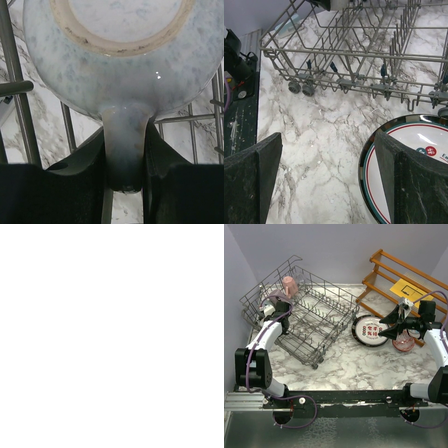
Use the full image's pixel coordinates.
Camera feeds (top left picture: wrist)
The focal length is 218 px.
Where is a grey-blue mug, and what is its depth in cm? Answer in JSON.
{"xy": [127, 35], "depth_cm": 9.2}
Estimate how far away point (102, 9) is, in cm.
9.3
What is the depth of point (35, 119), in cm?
25.3
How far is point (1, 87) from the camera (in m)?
0.09
